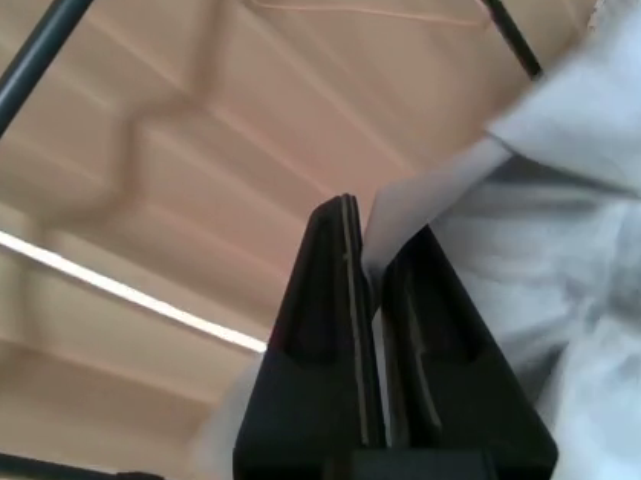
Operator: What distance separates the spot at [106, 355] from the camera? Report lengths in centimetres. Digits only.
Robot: 69.6
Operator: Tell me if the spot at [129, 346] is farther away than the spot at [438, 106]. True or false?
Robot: False.
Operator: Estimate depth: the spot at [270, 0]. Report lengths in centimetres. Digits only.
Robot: 69.8
